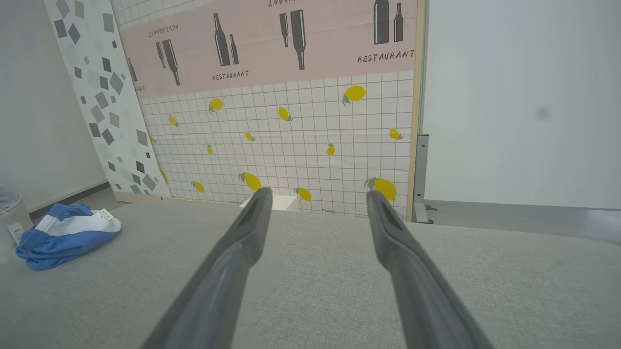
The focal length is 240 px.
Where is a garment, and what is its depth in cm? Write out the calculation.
Location: (65, 235)
Edge pixels: (52, 207), (78, 256)
Span in the image = √((78 - 52)² + (256 - 207)²) = 55 px
Real span ≈ 9.4 cm
Distance = focal length × real span / span in the image = 240 × 9.4 / 55 = 41.0 cm
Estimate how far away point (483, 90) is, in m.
0.83
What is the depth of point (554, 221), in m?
0.90
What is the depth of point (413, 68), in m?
0.74
